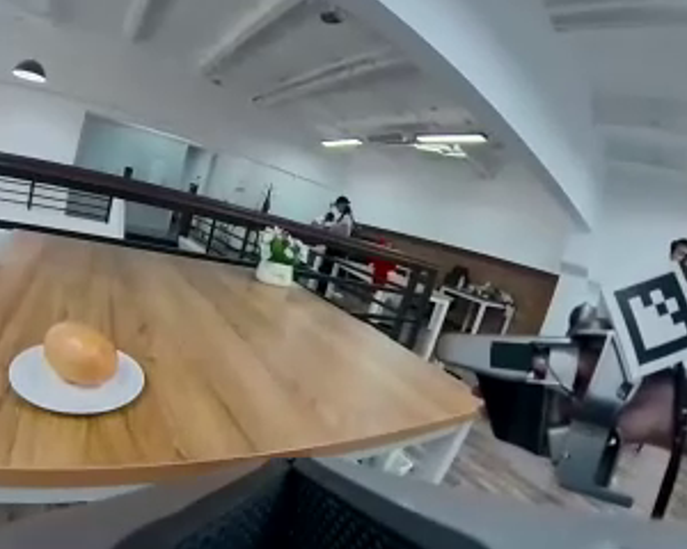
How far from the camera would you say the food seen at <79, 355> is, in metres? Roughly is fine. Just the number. 0.28
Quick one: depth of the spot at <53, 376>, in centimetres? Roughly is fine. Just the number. 28
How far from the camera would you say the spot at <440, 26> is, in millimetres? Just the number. 1800
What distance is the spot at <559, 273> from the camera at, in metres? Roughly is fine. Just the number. 4.85
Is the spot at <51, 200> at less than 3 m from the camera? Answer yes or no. No.
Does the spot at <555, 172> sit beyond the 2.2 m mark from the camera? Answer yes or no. Yes.
